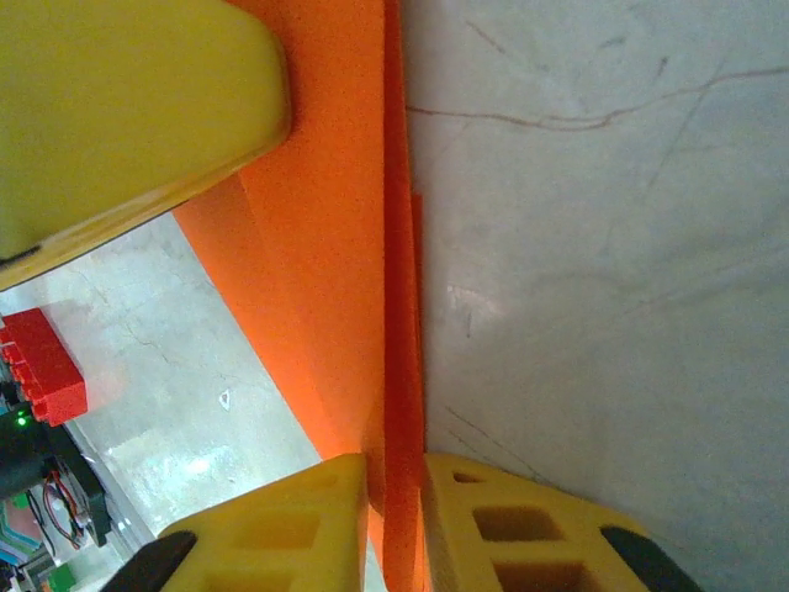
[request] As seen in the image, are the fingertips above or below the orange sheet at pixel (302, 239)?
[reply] below
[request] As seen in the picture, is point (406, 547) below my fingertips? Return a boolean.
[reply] true
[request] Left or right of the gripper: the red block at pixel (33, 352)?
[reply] left
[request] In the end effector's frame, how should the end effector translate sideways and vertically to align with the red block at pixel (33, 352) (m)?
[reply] left by 0.203 metres, down by 0.075 metres
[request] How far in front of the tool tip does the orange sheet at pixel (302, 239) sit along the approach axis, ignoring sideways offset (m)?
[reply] approximately 0.012 metres
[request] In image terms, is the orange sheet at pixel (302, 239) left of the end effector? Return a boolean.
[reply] true
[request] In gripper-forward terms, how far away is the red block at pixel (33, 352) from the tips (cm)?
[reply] approximately 16.1 centimetres
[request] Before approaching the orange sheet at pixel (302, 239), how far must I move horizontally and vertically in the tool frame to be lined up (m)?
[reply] left by 0.017 metres, up by 0.044 metres
